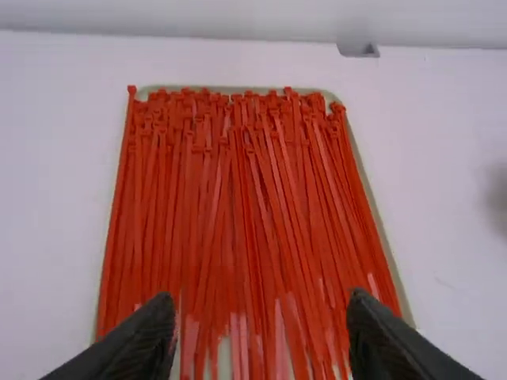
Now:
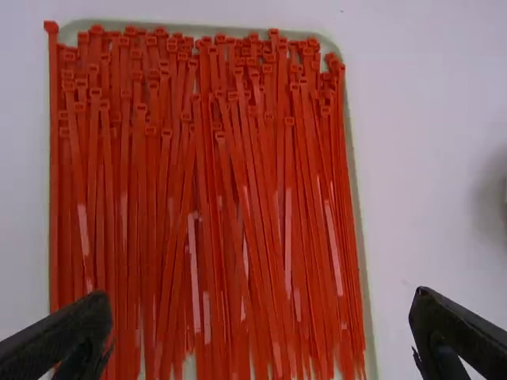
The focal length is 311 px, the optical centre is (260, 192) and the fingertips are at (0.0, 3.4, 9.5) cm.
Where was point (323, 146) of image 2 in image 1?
[336, 160]
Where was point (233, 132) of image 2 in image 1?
[261, 151]
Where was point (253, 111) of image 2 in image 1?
[276, 135]
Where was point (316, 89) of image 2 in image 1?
[324, 122]
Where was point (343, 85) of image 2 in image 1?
[346, 120]
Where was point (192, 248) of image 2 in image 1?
[229, 240]
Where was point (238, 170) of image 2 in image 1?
[266, 177]
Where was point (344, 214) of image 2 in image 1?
[362, 213]
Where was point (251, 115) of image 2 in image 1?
[274, 138]
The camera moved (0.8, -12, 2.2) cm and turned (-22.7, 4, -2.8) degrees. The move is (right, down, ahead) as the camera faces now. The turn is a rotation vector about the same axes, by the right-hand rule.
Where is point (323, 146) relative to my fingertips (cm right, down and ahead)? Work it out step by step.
In image 1: (336, 160)
Lens distortion: small
Corrected for the turn = (336, 160) rotated by (22.7, -4, 2.8) degrees = (326, 28)
Parallax in y = 28 - 146 = -118 px
Pixels from centre = 28 - 192 = -164 px
Depth = (focal length · move down - pixels from centre · move ahead) / parallax = (311 · (-12) - (-164) · 2.2) / (-118) = (-3732 - (-360.8)) / (-118) = -3371.2 / (-118) = 28.6 cm
Right of the camera = (x - centre x) · depth / focal length = (323 - 260) · 28.6 / 311 = 5.8 cm
Down from the camera = (y - centre y) · depth / focal length = (146 - 192) · 28.6 / 311 = -4.2 cm
Offset = (right, down, depth) - fingertips = (5.8, -4.2, 28.6) - (0.0, 3.4, 9.5) = (5.8, -7.6, 19.1) cm
Would the fingertips close on that exact spot? no
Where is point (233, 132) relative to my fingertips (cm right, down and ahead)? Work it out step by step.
In image 1: (261, 151)
Lens distortion: small
Corrected for the turn = (261, 151) rotated by (22.7, -4, 2.8) degrees = (243, 10)
Parallax in y = 10 - 132 = -122 px
Pixels from centre = 10 - 192 = -182 px
Depth = (focal length · move down - pixels from centre · move ahead) / parallax = (311 · (-12) - (-182) · 2.2) / (-122) = (-3732 - (-400.4)) / (-122) = -3331.6 / (-122) = 27.3 cm
Right of the camera = (x - centre x) · depth / focal length = (233 - 260) · 27.3 / 311 = -2.4 cm
Down from the camera = (y - centre y) · depth / focal length = (132 - 192) · 27.3 / 311 = -5.3 cm
Offset = (right, down, depth) - fingertips = (-2.4, -5.3, 27.3) - (0.0, 3.4, 9.5) = (-2.4, -8.7, 17.8) cm
Would the fingertips close on that exact spot? no
